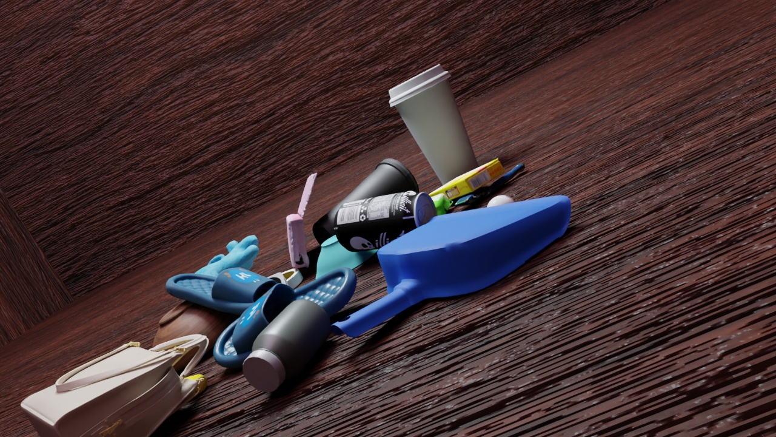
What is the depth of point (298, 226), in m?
1.05
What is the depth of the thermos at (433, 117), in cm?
110.6
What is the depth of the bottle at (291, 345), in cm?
60.2
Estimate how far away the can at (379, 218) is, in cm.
85.0
